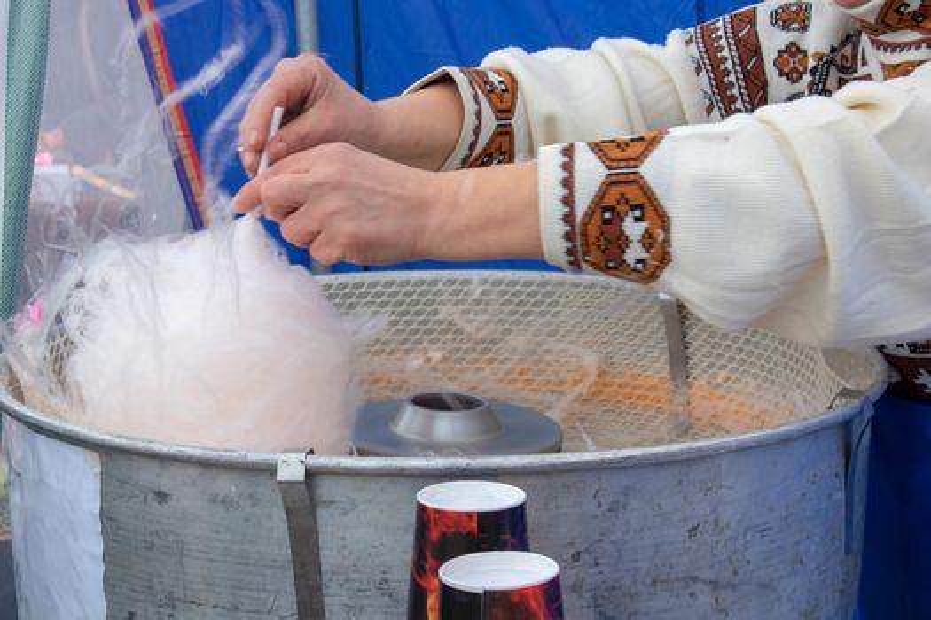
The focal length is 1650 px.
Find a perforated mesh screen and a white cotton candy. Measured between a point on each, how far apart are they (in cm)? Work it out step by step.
Perforated mesh screen: pixel (580, 356), depth ≈ 157.2 cm
White cotton candy: pixel (208, 346), depth ≈ 118.1 cm
Gap in the image plane ≈ 29.5 cm
Depth gap = 157.2 − 118.1 = 39.1 cm
Total distance = √(gap in the image plane² + depth gap²) = √(29.5² + 39.1²) = 49.0 cm
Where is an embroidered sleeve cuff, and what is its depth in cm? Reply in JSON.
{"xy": [603, 209], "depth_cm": 106.6}
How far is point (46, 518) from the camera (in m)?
1.12
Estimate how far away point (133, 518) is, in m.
1.05
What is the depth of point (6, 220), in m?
1.74
